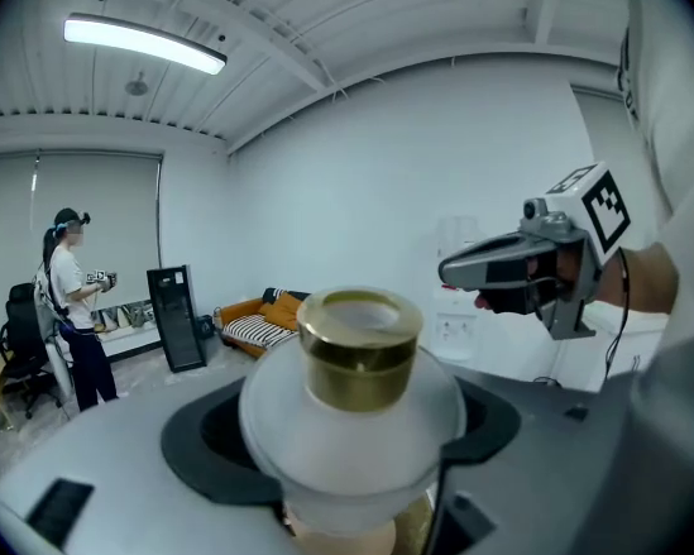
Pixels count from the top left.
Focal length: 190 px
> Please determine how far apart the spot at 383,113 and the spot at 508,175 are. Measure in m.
About 1.19 meters
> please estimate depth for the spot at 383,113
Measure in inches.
About 55 inches
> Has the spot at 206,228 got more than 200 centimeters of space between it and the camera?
Yes
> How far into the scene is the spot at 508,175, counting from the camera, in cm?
About 103 centimeters
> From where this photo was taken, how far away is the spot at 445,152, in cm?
About 123 centimeters
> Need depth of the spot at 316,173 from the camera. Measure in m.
About 1.86 meters
